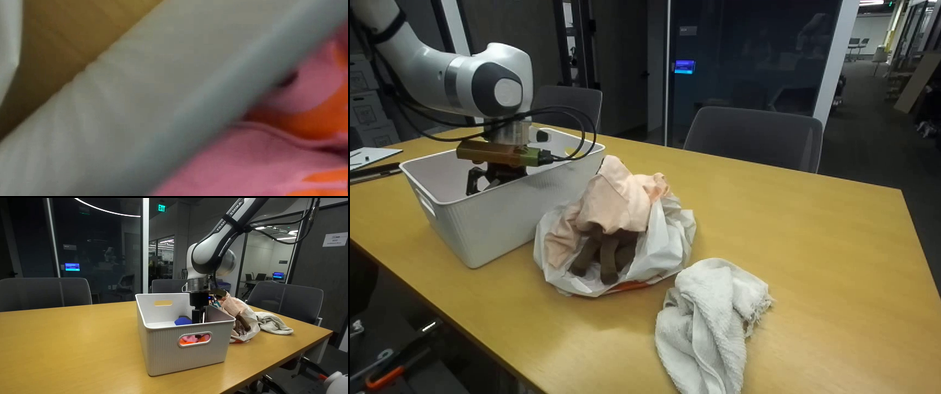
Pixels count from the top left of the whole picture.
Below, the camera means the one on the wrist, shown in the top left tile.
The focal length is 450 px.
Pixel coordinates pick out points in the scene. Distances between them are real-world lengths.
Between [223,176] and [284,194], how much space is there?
28mm

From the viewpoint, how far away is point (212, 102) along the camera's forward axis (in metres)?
0.071

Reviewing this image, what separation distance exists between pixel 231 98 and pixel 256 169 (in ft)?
0.374

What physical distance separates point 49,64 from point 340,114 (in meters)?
0.120

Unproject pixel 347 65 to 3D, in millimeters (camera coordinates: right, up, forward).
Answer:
(67, 13, 180)

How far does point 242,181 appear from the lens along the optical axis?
0.179m

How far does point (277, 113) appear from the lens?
0.178 meters

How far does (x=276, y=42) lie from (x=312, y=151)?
0.123m

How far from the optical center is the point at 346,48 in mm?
178

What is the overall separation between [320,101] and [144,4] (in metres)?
0.082

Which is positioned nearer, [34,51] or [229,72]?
[229,72]

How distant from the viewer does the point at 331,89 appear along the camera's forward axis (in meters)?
0.177

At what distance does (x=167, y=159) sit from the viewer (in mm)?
71

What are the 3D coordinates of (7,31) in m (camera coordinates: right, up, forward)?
(-0.055, 0.022, 0.146)

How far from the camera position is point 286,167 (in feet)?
0.598

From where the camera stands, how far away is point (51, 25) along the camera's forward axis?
7.38 inches

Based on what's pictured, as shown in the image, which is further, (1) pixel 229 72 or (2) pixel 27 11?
(2) pixel 27 11

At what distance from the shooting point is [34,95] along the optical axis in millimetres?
189

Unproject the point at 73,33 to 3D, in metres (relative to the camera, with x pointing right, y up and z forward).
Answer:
(-0.043, 0.028, 0.190)

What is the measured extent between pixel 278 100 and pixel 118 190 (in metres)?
0.116
